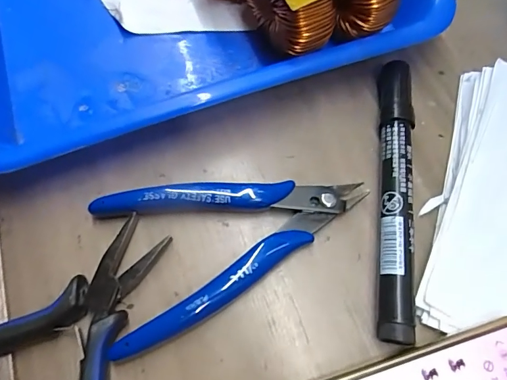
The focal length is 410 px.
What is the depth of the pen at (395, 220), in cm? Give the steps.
Edges: (397, 61), (395, 344)
Real span parallel to the image plane ≈ 12.8 cm
Apparent span = √((397 - 395)² + (344 - 61)²) = 283 px
Depth = focal length · real span / apparent span = 410 · 12.8 / 283 = 18.5 cm
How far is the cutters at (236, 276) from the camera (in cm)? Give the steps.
Edges: (98, 219), (356, 183)
Real span parallel to the image plane ≈ 11.5 cm
Apparent span = √((356 - 98)² + (219 - 183)²) = 260 px
Depth = focal length · real span / apparent span = 410 · 11.5 / 260 = 18.1 cm
